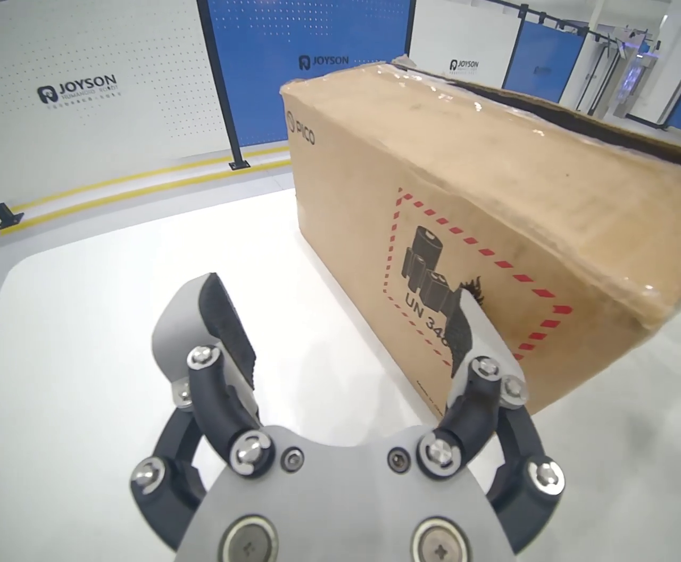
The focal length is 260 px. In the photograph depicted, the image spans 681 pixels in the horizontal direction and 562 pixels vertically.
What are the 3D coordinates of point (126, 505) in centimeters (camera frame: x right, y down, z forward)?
(-14.2, 14.4, 14.8)

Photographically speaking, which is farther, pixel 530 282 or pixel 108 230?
pixel 108 230

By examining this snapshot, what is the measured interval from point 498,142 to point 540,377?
113mm

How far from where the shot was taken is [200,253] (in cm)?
31.4

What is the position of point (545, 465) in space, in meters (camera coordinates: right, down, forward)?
(0.054, 0.050, 0.064)

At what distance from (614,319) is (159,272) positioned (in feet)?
1.216

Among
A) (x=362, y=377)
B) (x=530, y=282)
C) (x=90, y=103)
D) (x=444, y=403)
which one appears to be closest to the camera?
(x=530, y=282)

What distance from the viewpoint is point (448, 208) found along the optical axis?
110 millimetres

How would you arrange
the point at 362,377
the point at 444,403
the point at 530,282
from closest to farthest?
the point at 530,282 < the point at 444,403 < the point at 362,377

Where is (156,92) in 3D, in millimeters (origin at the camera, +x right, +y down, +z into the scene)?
(-1118, -1109, 1398)

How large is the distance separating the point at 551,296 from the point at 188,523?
0.403 feet

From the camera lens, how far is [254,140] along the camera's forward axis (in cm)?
185.8

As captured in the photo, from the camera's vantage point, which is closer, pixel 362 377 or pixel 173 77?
pixel 362 377

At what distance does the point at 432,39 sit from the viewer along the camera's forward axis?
1.955 meters

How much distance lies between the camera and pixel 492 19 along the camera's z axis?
2024 millimetres

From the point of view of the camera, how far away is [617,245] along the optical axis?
3.03 inches

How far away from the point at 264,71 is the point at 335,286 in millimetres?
1993

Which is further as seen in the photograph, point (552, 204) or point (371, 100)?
point (371, 100)

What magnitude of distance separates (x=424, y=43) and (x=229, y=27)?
1.508 metres

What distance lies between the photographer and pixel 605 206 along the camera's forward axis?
0.295 ft

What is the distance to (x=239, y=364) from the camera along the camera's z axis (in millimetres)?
94

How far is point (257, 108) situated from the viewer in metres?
1.736

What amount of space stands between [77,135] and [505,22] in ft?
11.332
